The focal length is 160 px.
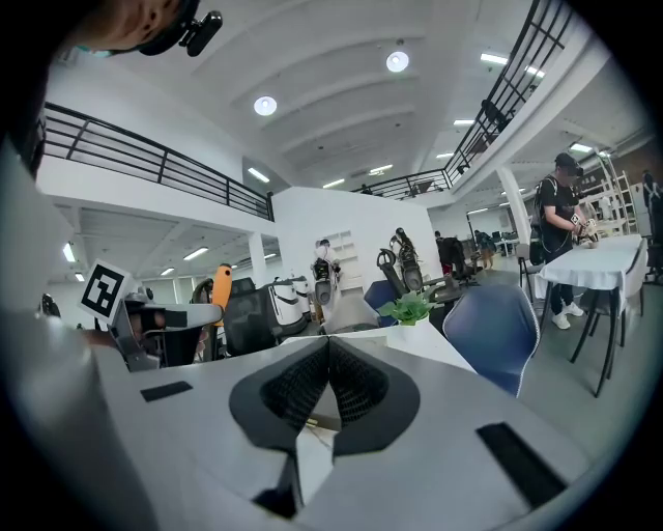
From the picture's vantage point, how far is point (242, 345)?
4.137 ft

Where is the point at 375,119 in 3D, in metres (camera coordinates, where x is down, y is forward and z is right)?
(-4.987, 4.236, 1.525)

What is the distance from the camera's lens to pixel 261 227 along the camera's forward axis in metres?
3.647

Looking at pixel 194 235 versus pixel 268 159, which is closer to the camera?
pixel 194 235

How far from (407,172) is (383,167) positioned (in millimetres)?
1167

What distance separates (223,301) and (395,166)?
8.504 m

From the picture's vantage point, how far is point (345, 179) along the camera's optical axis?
741.9cm

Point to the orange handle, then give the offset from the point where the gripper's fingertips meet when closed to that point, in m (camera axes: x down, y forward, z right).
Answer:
(220, 285), offset (-0.018, 0.098, -0.161)

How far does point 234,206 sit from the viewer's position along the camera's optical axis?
3259 mm

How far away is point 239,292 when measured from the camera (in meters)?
1.403

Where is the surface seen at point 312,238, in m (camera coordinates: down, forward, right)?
(-0.607, 3.836, -0.487)

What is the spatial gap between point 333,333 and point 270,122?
597.2cm

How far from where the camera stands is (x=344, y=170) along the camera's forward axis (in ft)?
22.281

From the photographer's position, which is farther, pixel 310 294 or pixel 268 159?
pixel 268 159

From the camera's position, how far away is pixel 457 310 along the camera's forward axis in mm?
632

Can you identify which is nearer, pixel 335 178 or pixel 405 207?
pixel 405 207

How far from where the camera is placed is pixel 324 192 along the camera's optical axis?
3814 millimetres

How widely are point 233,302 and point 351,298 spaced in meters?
1.140
